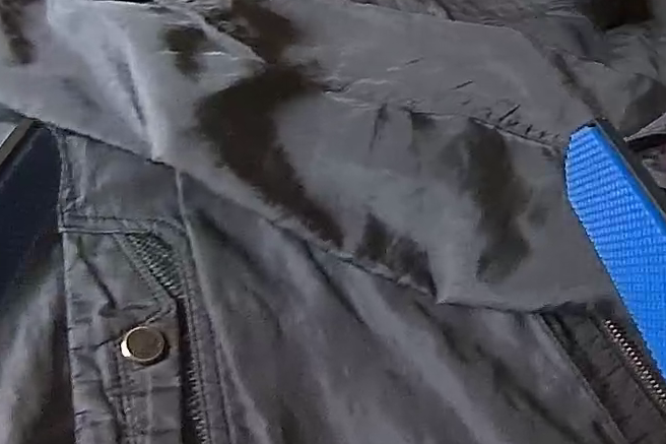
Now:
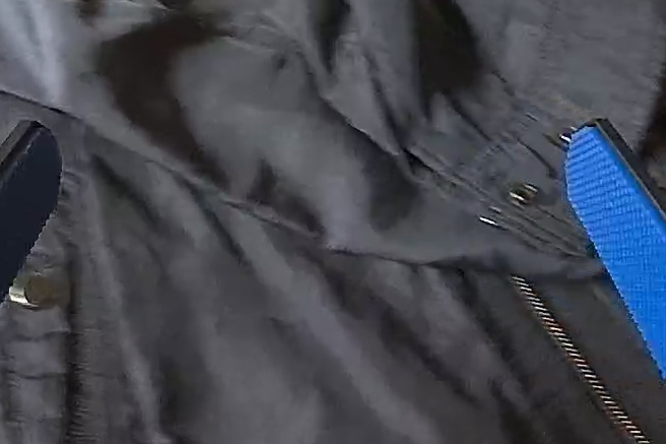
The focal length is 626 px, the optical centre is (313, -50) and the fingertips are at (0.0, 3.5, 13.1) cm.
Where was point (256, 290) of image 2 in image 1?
[370, 343]
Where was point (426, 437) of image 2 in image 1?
out of view
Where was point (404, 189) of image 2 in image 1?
[509, 244]
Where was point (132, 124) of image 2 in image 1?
[240, 179]
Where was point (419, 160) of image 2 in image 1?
[517, 211]
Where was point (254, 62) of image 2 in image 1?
[355, 117]
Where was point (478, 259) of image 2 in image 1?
[579, 306]
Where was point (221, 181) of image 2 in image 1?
[334, 237]
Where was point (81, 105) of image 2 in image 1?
[185, 159]
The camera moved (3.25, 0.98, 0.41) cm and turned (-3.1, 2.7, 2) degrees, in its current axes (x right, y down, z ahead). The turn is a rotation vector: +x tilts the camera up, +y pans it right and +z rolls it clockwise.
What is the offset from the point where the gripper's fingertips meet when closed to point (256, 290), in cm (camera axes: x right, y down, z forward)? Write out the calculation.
Same point in image 1: (370, 343)
Lens distortion: too large to triangulate
Depth ≈ 17.8 cm
Right of the camera ≈ -1.8 cm
Down from the camera ≈ 10.8 cm
From the fingertips = (right, down, depth) − fingertips = (-1.8, 10.8, 17.8) − (0.0, 3.5, 13.1) = (-1.8, 7.3, 4.7) cm
Would the fingertips close on that exact spot? no
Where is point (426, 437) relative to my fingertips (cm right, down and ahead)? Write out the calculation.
Same point in image 1: out of view, so can't triangulate
Depth ≈ 12.7 cm
Right of the camera ≈ 3.0 cm
Down from the camera ≈ 12.9 cm
From the fingertips = (right, down, depth) − fingertips = (3.0, 12.9, 12.7) − (0.0, 3.5, 13.1) = (3.0, 9.4, -0.4) cm
Would the fingertips close on that exact spot? no
